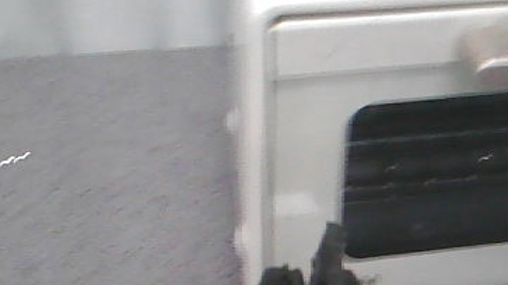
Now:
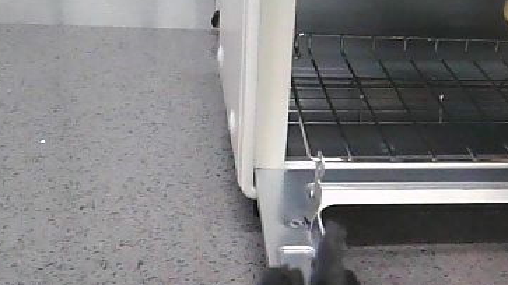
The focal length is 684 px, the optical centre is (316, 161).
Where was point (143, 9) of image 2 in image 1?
[151, 29]
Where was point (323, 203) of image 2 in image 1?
out of view
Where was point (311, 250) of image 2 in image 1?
out of view
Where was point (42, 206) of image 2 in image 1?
out of view
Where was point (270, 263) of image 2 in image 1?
out of view
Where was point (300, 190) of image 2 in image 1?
out of view
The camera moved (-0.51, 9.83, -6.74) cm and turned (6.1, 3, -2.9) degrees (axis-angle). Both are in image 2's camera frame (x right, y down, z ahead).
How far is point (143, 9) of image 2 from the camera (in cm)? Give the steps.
Same point in image 1: (151, 29)
Lens distortion: small
With the camera's turn undone = (151, 29) rotated by (-6.1, -3, 2.9) degrees = (121, 93)
Disparity in y = 93 - 9 = 84 px
Pixels from centre = 93 - 161 = -68 px
Depth = (focal length * move down - pixels from centre * move ahead) / disparity = (684 * 9.83 - (-68) * (-6.74)) / 84 = (6723.72 - 458.32) / 84 = 6265.4 / 84 = 74.6 cm
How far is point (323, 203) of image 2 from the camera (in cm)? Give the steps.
Same point in image 1: out of view, so can't triangulate
Depth ~ 38.1 cm
